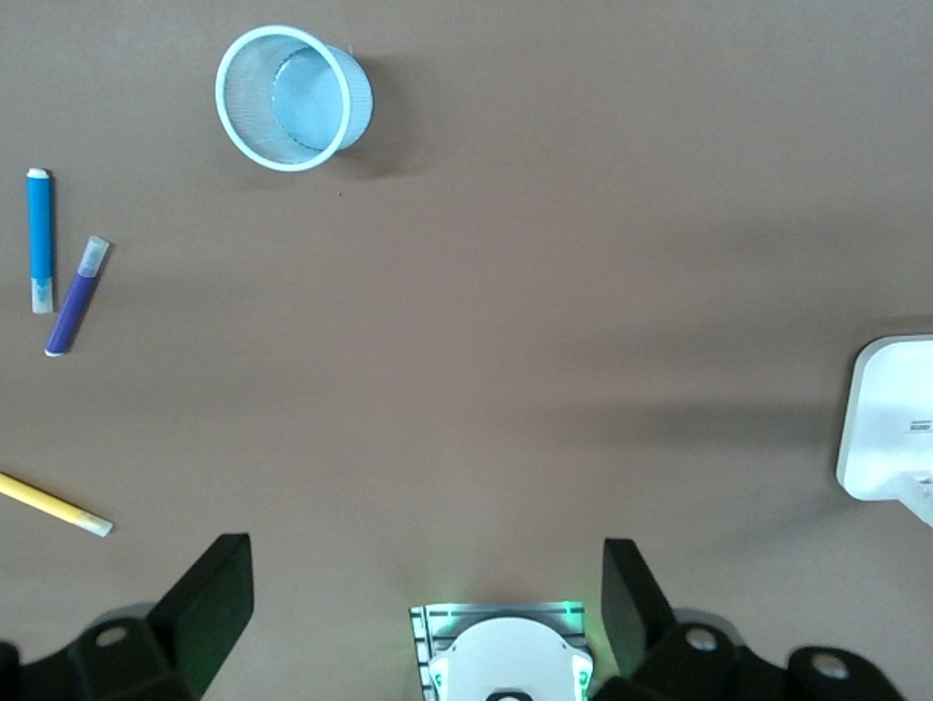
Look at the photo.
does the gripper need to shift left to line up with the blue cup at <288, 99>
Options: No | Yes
Yes
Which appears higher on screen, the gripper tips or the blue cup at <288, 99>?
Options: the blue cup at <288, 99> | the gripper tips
the blue cup at <288, 99>
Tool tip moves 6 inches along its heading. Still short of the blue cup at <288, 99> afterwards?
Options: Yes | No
Yes
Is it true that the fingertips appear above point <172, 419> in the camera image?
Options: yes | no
no
